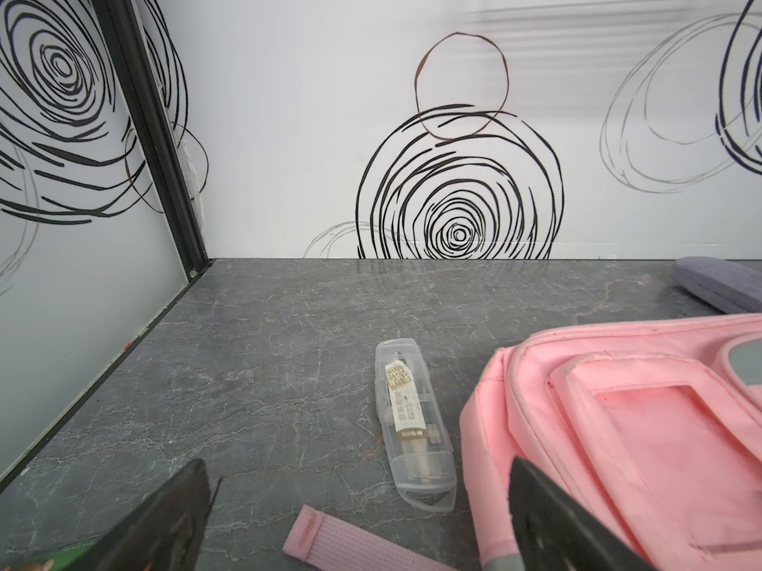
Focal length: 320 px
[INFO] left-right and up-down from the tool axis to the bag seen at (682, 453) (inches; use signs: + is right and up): (+7.0, -2.5)
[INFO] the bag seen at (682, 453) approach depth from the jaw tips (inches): 2.1
